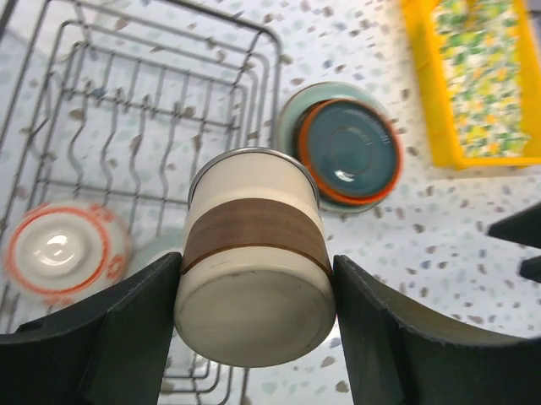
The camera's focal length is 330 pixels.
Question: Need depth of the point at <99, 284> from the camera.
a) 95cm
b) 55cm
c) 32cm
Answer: c)

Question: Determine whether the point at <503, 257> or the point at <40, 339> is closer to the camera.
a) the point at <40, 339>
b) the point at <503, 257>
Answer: a)

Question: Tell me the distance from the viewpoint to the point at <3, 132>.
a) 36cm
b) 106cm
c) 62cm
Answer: a)

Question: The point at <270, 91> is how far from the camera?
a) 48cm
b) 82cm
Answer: a)

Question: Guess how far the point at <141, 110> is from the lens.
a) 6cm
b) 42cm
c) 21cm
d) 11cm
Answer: b)

